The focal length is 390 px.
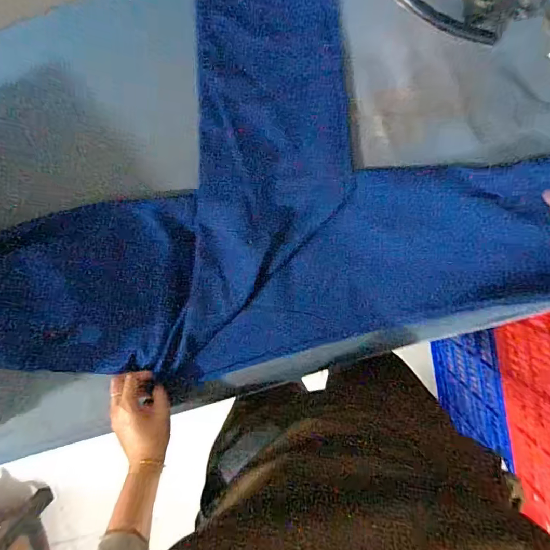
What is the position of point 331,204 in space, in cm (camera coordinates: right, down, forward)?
(7.7, -9.8, 53.2)

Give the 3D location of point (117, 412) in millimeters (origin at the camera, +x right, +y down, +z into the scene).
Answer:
(-198, 169, 503)

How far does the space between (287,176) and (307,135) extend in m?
0.06

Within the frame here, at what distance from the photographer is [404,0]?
1.633 ft

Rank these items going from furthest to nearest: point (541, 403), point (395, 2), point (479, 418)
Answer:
1. point (479, 418)
2. point (541, 403)
3. point (395, 2)

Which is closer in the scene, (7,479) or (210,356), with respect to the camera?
(210,356)

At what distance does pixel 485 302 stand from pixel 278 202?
0.979ft

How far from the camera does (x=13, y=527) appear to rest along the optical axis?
4.429 feet

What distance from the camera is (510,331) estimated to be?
861mm

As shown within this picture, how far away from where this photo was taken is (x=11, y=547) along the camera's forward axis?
4.415 ft

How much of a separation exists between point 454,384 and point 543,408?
16.93 inches

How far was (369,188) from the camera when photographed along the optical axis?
530mm

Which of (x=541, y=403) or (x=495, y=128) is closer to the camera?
(x=495, y=128)

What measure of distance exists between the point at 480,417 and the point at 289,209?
0.87 m

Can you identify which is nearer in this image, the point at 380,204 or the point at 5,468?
the point at 380,204

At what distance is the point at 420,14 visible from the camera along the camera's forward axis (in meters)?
0.50

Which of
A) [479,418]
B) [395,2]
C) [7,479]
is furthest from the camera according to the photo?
[7,479]

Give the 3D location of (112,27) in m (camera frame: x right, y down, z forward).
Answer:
(-0.227, -0.347, 0.521)

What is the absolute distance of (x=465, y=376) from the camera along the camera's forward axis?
1.13 m

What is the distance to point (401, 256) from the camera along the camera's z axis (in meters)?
0.55

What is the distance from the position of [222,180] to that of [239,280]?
13.8 cm

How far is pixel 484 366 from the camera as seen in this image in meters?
1.02

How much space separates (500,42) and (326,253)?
13.81 inches
